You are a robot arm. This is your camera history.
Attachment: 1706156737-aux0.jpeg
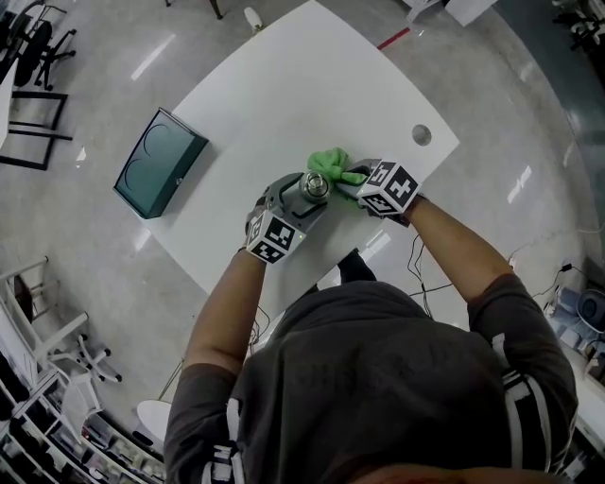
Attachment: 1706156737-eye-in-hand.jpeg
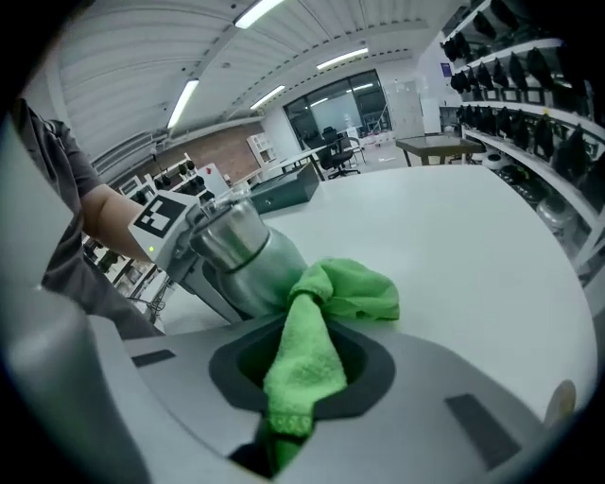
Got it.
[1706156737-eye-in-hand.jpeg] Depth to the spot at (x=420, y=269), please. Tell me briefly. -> Close to 14.0 cm.
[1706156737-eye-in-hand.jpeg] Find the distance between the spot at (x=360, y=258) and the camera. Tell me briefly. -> Estimated at 19.1 cm.
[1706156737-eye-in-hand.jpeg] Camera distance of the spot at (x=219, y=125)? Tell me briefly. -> Close to 313.0 cm.
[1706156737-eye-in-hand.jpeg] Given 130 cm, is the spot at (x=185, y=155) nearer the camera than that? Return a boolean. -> False
